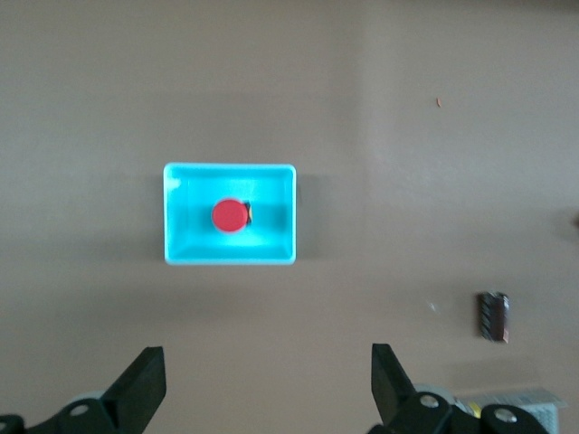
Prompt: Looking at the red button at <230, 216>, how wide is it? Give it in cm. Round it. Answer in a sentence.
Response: Edge to edge, the red button at <230, 216> spans 4 cm.

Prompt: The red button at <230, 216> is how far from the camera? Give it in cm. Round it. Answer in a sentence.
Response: The red button at <230, 216> is at a depth of 38 cm.

